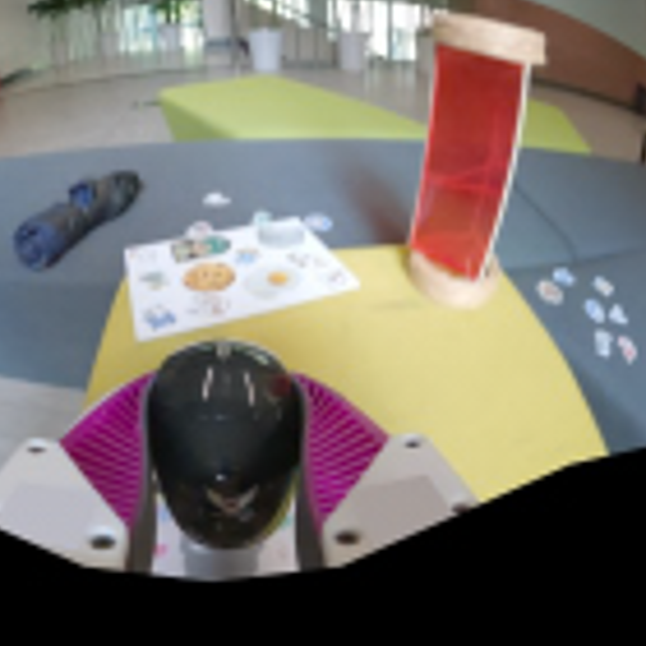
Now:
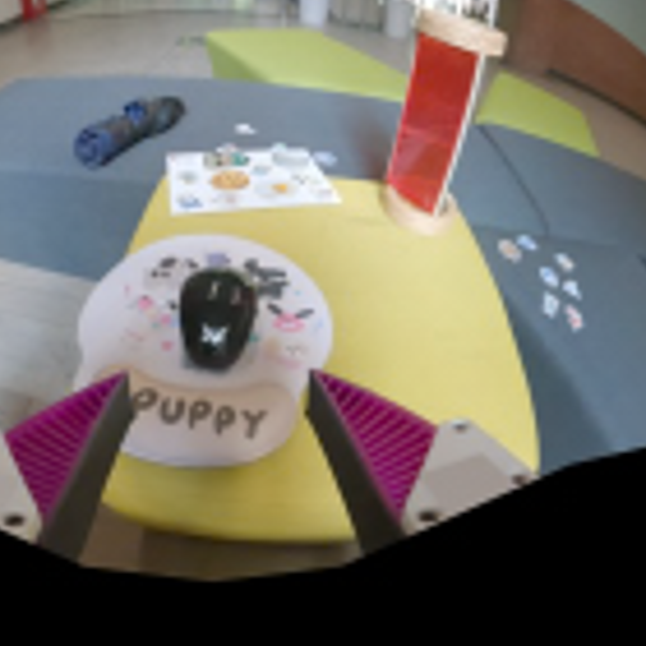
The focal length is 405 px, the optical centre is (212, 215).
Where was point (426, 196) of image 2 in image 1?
[467, 257]
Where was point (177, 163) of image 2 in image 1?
[138, 260]
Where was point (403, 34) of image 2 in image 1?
[358, 67]
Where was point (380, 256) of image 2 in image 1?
[425, 352]
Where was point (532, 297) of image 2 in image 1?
[585, 341]
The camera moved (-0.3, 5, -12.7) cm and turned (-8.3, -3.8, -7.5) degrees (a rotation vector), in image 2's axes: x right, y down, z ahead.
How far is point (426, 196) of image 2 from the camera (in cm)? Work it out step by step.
In image 1: (467, 257)
Lens distortion: too large to triangulate
Depth ≈ 42.9 cm
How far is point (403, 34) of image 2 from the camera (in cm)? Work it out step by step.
In image 1: (358, 67)
Lens distortion: too large to triangulate
Depth ≈ 356.5 cm
